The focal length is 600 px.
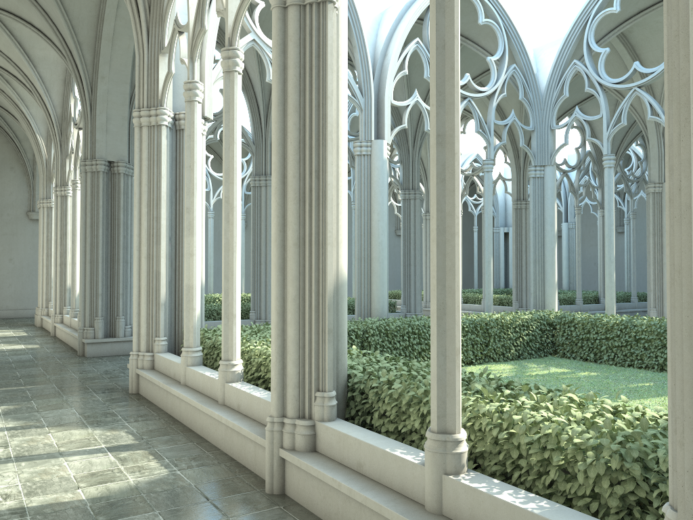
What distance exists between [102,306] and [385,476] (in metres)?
10.1

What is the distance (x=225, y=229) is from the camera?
6249 mm

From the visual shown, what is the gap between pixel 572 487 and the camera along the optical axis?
3.11 metres

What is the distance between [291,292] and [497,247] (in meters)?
27.5

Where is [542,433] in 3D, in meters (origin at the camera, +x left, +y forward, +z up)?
(-1.06, 3.25, -0.94)

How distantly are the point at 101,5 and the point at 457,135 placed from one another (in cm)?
1083

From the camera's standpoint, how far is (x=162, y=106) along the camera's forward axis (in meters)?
8.54

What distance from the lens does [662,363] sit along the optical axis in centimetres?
989

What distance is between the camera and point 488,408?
3.69 m

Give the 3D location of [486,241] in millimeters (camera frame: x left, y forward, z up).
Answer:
(-2902, 12401, 385)

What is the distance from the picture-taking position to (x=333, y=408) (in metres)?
4.57

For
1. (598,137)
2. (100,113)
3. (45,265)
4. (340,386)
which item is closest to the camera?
(340,386)

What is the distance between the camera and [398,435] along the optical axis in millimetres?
4560

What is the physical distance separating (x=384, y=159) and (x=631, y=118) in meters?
14.4

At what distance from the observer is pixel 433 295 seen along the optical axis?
3450 mm

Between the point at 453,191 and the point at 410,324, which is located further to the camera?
the point at 410,324

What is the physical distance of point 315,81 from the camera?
466 cm

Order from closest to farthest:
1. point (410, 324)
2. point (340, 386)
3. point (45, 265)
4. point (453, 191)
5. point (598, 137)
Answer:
point (453, 191) → point (340, 386) → point (410, 324) → point (45, 265) → point (598, 137)

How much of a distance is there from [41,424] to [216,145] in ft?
69.3

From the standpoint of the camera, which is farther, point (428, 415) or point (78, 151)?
point (78, 151)

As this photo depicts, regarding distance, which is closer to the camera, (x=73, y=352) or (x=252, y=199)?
(x=73, y=352)

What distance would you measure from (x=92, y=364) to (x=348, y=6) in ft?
26.3

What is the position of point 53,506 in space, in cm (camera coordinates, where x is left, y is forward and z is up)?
(215, 441, -181)
